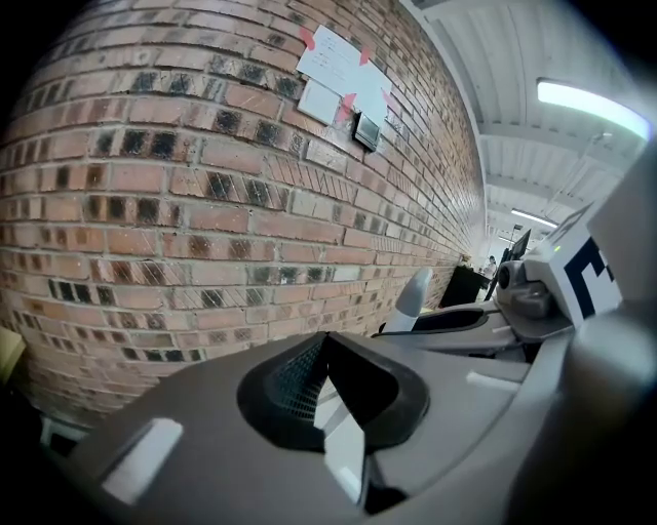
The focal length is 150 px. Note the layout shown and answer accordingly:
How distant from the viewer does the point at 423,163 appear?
57.2 cm

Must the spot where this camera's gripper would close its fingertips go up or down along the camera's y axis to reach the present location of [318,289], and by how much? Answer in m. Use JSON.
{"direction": "down", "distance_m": 0.035}

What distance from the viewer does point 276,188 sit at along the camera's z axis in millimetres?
295

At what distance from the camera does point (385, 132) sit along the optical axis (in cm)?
39.7

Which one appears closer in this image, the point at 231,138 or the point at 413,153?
the point at 231,138

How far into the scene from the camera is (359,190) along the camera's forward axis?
419 mm

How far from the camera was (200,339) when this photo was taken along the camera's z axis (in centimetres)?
29.8

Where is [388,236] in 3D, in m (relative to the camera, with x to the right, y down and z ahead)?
(0.230, -0.096, 0.579)

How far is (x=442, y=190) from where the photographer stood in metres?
0.783

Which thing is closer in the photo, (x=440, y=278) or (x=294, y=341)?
(x=294, y=341)

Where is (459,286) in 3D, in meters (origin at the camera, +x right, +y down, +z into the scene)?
(1.877, 0.375, 1.842)

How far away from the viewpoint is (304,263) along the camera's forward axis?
403 mm

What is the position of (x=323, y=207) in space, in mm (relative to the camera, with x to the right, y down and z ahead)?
(-14, -134, 378)

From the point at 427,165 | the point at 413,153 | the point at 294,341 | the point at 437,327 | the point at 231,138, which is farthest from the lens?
the point at 427,165

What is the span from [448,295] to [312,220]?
245.0 cm

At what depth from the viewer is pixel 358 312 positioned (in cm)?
64.9

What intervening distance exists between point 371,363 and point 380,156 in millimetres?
536

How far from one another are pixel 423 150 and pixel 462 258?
90.02 inches

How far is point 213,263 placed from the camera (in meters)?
0.274

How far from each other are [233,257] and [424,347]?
1.129ft

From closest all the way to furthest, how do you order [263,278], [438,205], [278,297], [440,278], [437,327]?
[437,327] < [263,278] < [278,297] < [438,205] < [440,278]

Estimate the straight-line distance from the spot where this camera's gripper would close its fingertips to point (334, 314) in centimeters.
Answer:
46.7

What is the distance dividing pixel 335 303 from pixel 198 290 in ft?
1.334

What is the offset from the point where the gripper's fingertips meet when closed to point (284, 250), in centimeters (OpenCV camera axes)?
(-11.4, -7.7, 25.0)

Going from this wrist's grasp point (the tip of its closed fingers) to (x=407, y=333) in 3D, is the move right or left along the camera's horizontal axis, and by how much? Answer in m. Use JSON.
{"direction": "right", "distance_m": 0.050}

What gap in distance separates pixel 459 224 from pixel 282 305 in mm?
1760

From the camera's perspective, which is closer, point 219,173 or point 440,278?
point 219,173
